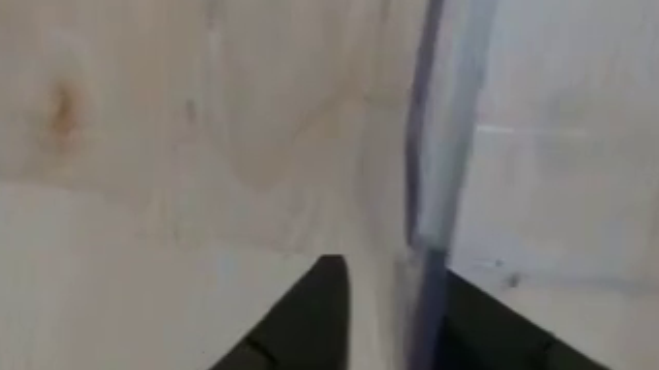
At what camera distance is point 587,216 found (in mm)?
191

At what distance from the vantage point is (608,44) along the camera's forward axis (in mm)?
178

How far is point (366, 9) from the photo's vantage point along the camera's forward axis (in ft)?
0.56

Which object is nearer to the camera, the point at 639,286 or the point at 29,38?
the point at 29,38

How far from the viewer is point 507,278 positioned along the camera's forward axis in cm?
19.3

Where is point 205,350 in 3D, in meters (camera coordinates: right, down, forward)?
(-0.036, 0.047, 0.191)

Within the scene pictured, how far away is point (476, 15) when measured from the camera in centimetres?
17.2

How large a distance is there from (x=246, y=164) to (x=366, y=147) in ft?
0.11

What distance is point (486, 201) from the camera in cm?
18.7

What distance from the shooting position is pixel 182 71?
0.557ft

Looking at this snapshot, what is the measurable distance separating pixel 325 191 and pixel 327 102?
2.4cm

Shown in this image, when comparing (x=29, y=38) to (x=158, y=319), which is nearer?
(x=29, y=38)

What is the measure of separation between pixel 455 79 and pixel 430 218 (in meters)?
0.04

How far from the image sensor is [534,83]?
17.9 centimetres

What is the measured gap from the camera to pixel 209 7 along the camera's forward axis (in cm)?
16.6

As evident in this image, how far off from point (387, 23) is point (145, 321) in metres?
0.10

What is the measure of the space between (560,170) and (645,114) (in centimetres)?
2.7

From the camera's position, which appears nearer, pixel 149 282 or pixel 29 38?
pixel 29 38

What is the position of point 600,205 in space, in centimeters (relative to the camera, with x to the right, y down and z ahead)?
(7.6, 0.6, 19.0)

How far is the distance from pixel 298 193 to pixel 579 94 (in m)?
0.08

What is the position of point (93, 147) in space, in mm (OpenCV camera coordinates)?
(-62, -10, 173)
